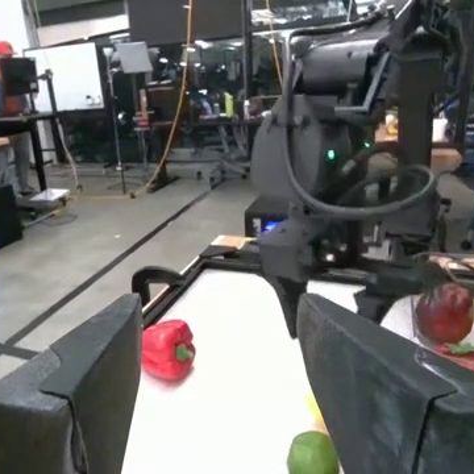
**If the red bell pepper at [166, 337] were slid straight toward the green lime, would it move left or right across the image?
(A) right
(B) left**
A

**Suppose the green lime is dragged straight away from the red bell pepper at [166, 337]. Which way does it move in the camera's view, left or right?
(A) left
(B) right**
B

